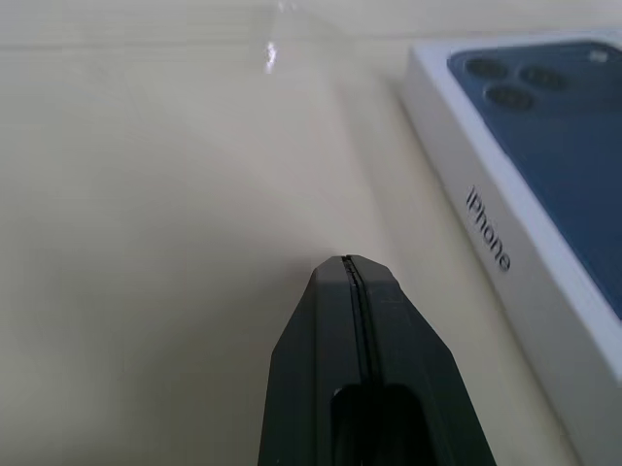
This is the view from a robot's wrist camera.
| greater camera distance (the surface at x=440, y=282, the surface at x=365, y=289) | The surface at x=440, y=282 |
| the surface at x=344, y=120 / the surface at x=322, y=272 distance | 8 centimetres |
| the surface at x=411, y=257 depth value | 11 centimetres |
